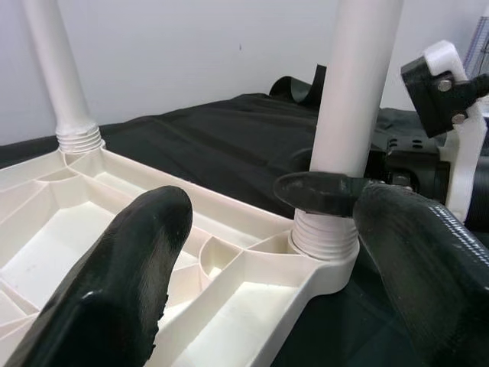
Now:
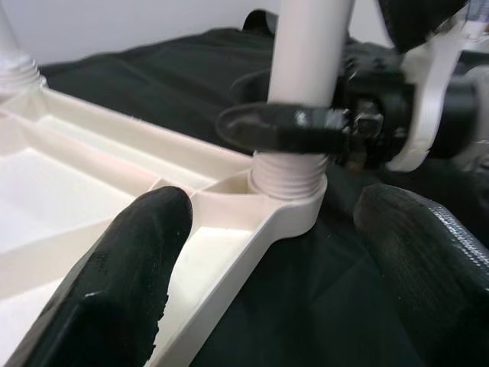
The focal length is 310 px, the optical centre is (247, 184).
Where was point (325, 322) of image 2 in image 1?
out of view
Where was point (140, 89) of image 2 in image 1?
[182, 150]
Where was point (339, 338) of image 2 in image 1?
out of view
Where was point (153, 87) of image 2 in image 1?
[194, 149]
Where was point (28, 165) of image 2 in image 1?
[88, 217]
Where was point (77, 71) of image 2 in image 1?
[127, 132]
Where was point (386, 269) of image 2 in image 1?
on the gripper
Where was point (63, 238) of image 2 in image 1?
hidden
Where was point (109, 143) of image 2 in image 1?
hidden
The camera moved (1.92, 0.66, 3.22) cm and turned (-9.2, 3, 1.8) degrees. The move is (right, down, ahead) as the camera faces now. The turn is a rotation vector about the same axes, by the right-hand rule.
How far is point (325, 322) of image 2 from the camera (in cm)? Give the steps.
Match in image 1: out of view, so can't triangulate
Depth ≈ 16.7 cm
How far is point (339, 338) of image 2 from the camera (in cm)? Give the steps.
Match in image 1: out of view, so can't triangulate
Depth ≈ 16.0 cm
